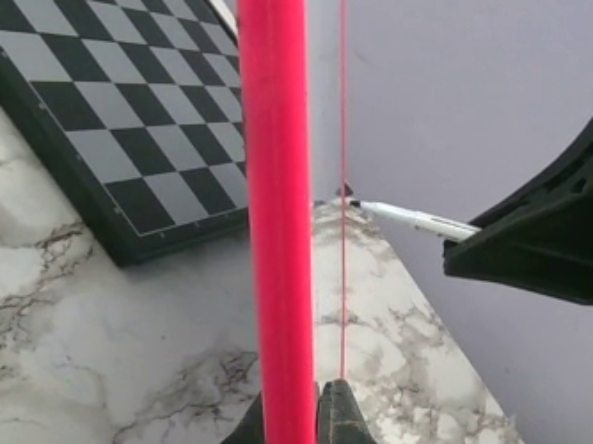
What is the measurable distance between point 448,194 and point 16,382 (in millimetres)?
515

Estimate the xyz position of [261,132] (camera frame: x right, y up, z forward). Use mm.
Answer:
(-3, 8, 66)

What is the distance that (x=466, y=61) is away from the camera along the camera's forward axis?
0.704m

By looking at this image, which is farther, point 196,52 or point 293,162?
point 196,52

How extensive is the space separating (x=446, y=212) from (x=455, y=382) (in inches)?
7.42

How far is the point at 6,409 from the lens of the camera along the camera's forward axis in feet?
0.928

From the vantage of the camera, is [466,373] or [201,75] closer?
[201,75]

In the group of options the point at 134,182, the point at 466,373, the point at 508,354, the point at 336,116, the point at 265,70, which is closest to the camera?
the point at 265,70

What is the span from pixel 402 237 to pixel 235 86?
0.759ft

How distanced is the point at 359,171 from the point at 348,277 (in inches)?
8.15

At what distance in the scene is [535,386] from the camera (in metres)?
0.686

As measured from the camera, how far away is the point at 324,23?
2.541 ft

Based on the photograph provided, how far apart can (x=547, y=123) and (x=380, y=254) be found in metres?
0.203

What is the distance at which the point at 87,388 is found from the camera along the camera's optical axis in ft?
1.048

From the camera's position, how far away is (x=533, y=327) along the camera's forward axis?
68.5cm

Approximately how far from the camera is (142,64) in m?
0.507

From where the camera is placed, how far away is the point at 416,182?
73.3cm

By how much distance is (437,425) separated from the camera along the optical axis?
53.8 centimetres

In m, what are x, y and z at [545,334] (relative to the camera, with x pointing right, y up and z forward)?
(0.252, -0.113, 0.680)

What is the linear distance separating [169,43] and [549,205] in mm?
339

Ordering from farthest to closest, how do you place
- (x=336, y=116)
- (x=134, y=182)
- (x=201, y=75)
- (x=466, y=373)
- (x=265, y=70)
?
(x=336, y=116), (x=466, y=373), (x=201, y=75), (x=134, y=182), (x=265, y=70)

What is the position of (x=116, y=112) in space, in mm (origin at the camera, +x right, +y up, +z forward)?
(-110, 66, 443)

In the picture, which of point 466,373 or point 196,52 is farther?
point 466,373
